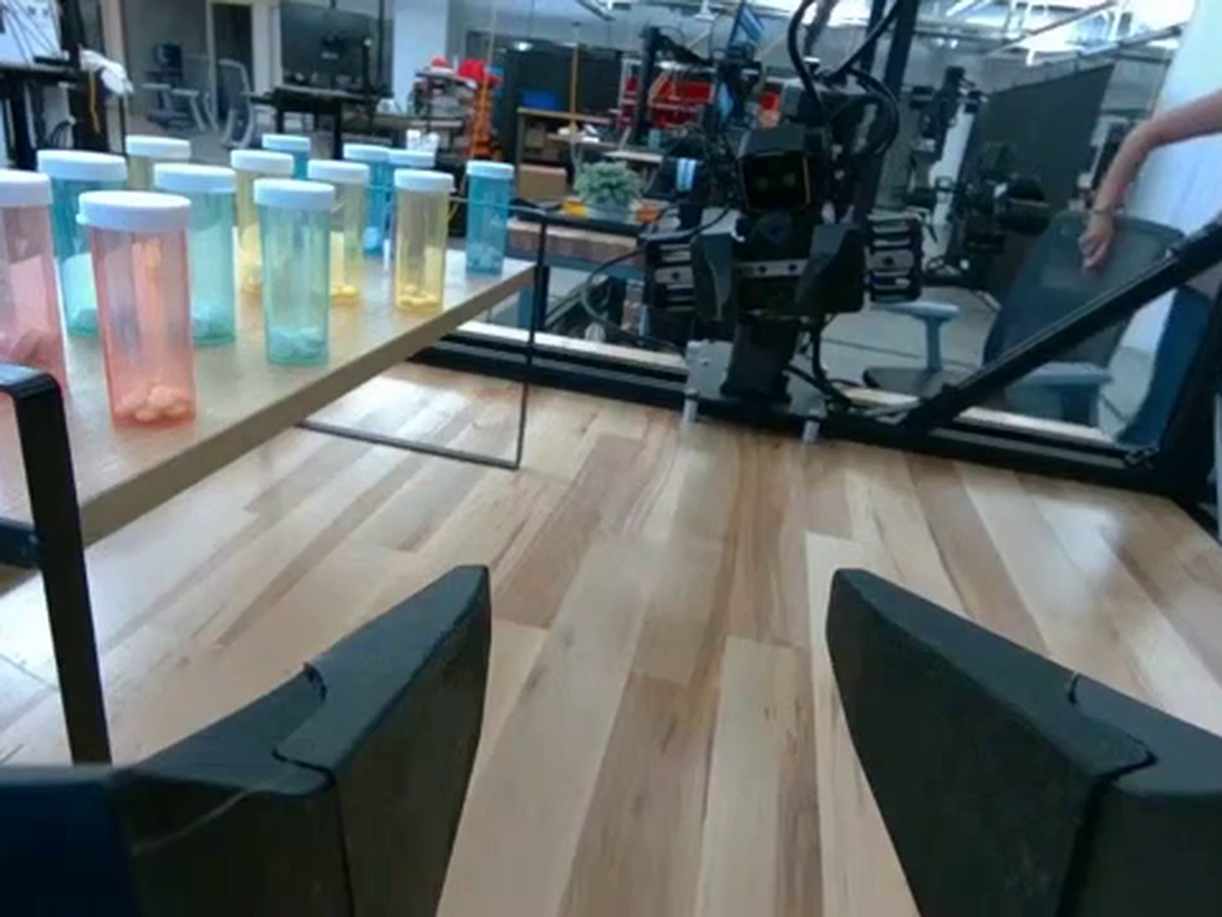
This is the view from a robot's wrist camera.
Operator: Suppose the pink bottle @ (133,220) and the green plant @ (609,187) switched positions. On which side of the green plant @ (609,187) would the pink bottle @ (133,220) then be, right or left?
Robot: Right
Operator: Which of the pink bottle @ (133,220) or the green plant @ (609,187) could a straight wire from the camera reach using the shorter length?
Robot: The pink bottle
Operator: Should the camera pan right to bring the pink bottle @ (133,220) to the centre of the shot?
Robot: No
Operator: Compared with the green plant @ (609,187), does the pink bottle @ (133,220) need the focus ring turned more toward infinity?
Robot: No
